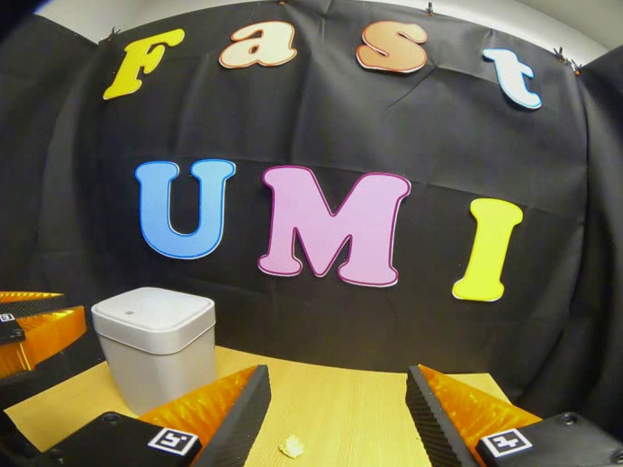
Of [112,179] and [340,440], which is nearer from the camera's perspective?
[340,440]

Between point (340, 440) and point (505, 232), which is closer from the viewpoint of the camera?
point (340, 440)

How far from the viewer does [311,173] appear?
72.6 centimetres

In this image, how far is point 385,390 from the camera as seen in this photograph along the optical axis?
25.62 inches

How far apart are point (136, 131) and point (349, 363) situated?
107.8cm

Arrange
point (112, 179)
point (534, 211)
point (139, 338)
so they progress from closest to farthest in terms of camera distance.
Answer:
1. point (139, 338)
2. point (534, 211)
3. point (112, 179)

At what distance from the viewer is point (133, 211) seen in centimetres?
79.4

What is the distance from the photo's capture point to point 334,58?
68.9cm

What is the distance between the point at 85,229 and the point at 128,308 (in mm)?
589

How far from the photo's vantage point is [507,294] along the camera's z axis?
674mm

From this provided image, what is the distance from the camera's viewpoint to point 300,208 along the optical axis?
739 millimetres

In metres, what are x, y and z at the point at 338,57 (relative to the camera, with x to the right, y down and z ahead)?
(0.069, -0.586, 0.689)

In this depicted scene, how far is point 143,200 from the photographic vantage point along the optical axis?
2.564 ft

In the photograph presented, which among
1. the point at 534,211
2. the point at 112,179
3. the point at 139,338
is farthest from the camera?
the point at 112,179

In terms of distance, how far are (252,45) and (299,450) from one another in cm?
122.7

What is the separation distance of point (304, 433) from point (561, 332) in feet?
2.910

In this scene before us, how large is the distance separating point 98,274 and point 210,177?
60.0 centimetres

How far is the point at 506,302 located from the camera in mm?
675

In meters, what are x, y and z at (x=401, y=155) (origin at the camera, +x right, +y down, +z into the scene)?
(0.229, -0.233, 0.691)

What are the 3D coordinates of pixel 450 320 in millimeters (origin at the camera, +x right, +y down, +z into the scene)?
(392, 275, 708)

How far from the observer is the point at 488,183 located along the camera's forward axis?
0.662 m

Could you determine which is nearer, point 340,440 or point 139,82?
point 340,440

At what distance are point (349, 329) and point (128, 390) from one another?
1.994ft
